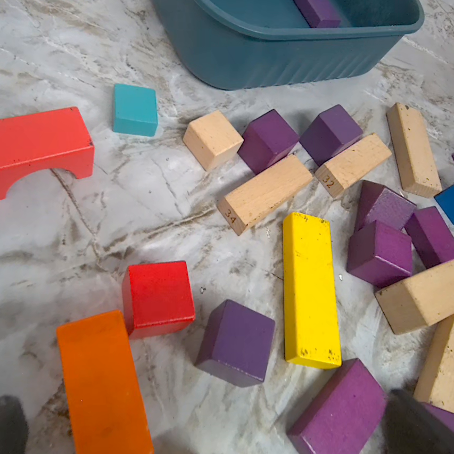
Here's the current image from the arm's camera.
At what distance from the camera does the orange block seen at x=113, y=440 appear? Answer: That's 14.2 cm.
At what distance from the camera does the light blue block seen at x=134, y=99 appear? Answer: That's 23.7 cm.
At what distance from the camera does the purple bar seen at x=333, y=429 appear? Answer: That's 18.6 cm.
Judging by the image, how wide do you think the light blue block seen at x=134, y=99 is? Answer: I'd put it at 2.7 cm.
